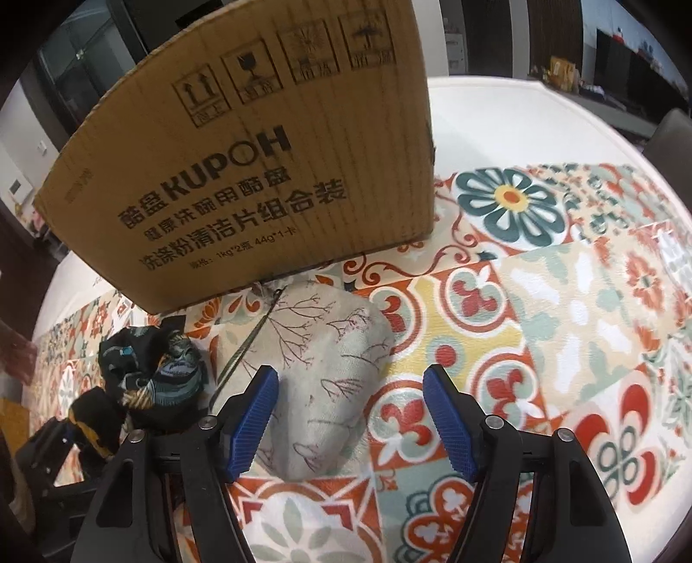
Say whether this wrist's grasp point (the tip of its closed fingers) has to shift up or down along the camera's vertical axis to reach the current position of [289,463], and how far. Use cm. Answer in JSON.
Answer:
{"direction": "down", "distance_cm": 3.0}

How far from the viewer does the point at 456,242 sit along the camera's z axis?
15.8 centimetres

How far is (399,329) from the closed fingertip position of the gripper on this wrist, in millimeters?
34

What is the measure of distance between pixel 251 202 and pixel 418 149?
8.2 centimetres

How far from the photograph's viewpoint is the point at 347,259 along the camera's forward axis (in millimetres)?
170

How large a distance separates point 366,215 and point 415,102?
6.6cm

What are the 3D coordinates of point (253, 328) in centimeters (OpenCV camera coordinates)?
(-6.1, 1.9, 16.1)

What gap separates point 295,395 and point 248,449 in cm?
3.7

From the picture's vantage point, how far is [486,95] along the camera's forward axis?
0.274 m

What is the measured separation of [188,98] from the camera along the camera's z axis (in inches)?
2.57

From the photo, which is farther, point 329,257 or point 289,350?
point 329,257

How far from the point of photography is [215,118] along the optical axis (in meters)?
0.076

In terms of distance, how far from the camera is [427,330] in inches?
5.32

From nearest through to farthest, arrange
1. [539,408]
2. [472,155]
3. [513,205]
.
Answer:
[539,408]
[513,205]
[472,155]

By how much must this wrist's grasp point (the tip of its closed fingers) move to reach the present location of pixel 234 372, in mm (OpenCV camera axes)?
(-66, 5, 7)

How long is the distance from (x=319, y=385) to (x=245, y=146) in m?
0.103

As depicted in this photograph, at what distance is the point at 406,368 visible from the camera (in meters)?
0.128

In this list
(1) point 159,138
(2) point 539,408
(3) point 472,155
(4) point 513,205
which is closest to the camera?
(1) point 159,138

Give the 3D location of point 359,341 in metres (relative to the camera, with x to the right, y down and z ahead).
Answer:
(0.004, 0.018, 0.108)

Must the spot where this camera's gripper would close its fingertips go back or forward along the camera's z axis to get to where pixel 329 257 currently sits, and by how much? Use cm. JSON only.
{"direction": "forward", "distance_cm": 3.3}

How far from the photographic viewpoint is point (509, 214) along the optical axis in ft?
0.523

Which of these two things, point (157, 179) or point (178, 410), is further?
point (178, 410)

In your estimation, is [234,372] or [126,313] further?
[126,313]

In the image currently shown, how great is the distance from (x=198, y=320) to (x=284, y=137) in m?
0.146

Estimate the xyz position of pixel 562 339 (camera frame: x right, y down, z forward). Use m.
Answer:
(0.117, 0.023, 0.112)

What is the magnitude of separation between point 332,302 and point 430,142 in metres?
0.093

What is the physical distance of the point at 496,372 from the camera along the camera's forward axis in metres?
0.115
